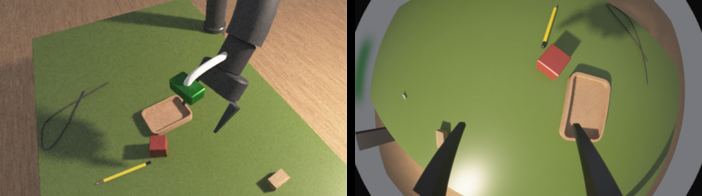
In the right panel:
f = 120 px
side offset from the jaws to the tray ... Right by 12.2 cm
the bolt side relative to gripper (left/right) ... Left
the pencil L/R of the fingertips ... Right
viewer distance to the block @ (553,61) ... 17.1 cm
